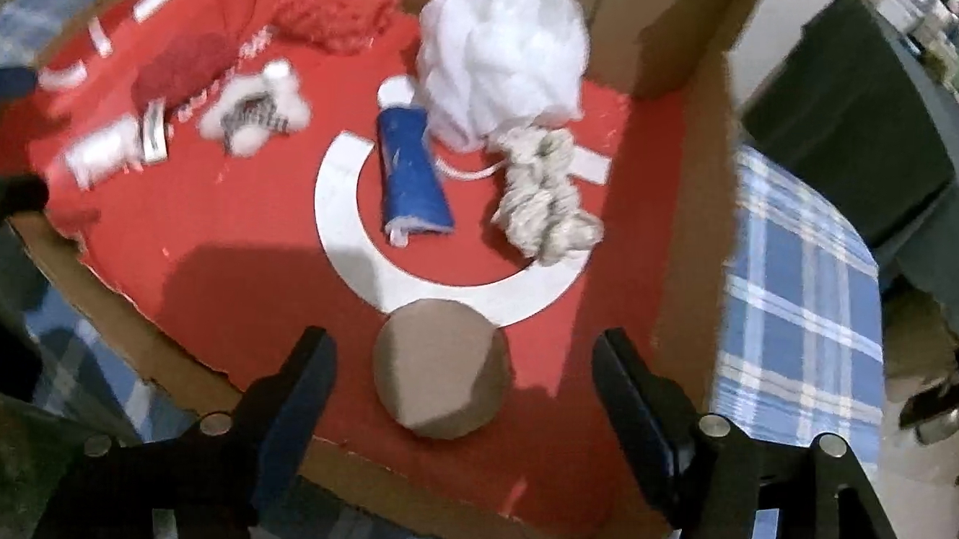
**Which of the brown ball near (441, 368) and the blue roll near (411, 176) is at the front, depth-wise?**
The brown ball

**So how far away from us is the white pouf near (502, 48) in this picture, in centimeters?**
19.8 cm

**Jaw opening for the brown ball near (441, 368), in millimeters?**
53 mm

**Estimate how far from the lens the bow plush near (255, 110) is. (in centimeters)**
20.7 cm

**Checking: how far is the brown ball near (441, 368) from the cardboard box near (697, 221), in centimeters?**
11.4 cm

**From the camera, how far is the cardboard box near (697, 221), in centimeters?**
15.9 cm

